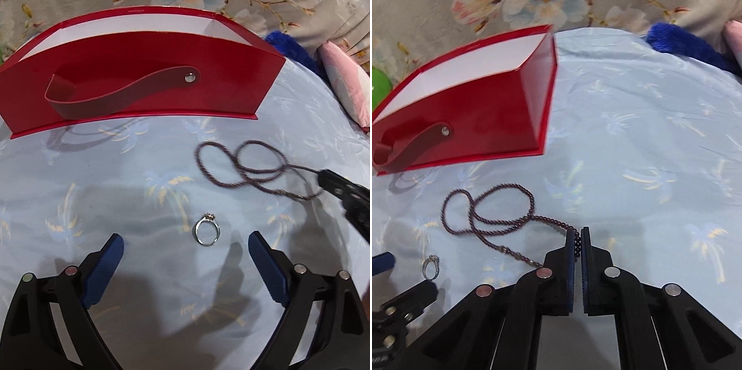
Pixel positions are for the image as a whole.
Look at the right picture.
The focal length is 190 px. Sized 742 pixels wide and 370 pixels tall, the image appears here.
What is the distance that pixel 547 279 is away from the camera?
0.07 metres

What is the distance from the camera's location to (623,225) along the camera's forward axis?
0.465ft

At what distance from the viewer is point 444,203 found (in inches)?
7.05

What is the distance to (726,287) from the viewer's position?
0.305ft

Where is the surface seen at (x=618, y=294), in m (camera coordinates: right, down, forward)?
(0.024, 0.044, 0.066)

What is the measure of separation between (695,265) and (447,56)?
20.24 inches

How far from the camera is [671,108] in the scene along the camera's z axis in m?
0.22

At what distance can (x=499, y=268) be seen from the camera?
0.14 m

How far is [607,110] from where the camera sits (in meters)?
0.23

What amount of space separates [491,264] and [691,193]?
183 mm

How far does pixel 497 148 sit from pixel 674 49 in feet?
1.39

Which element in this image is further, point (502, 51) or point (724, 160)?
point (502, 51)

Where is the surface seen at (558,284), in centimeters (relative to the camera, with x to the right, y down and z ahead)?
(0.0, 4.2, 7.5)

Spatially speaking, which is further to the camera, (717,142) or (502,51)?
(502,51)

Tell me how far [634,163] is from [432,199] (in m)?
0.22

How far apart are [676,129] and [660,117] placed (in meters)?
0.03

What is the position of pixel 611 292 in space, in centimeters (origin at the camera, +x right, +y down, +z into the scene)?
(2.1, 4.4, 6.9)

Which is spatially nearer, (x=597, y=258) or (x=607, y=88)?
(x=597, y=258)

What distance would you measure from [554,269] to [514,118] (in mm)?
132

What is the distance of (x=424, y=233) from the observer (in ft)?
0.53

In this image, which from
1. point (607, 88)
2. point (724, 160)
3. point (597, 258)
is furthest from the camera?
point (607, 88)

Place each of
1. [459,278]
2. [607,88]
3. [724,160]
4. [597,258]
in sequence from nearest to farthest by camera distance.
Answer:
[597,258] < [459,278] < [724,160] < [607,88]

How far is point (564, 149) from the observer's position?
0.20m
